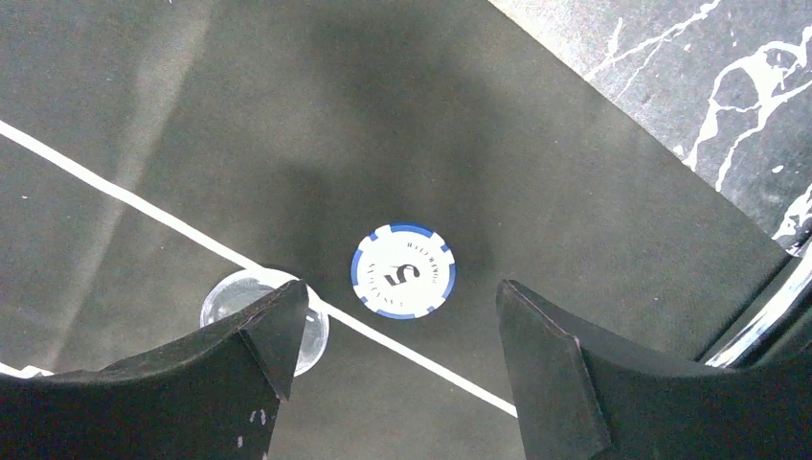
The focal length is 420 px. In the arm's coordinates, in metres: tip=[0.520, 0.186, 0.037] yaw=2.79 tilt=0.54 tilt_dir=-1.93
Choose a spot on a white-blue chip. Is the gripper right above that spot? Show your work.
White-blue chip: at (404, 268)
Spot straight below the gripper: (401, 273)
Gap right in the picture ≈ 0.002 m
Gap up in the picture ≈ 0.002 m
Picture right, in the arm's axes = (cos(yaw), sin(yaw)) = (cos(2.79), sin(2.79)) = (-0.939, 0.344)
Picture up, in the arm's axes = (-sin(yaw), cos(yaw)) = (-0.344, -0.939)
Move = gap right × picture right + gap up × picture up = 0.002 × (-0.939, 0.344) + 0.002 × (-0.344, -0.939) = (-0.003, -0.001) m
Target = tip + move = (0.520, 0.186) + (-0.003, -0.001) = (0.517, 0.185) m
Length of the move = √((-0.003)² + (-0.001)²) = 0.003 m
Lined up (within 0.02 m)? 0.003 < 0.02, so yes
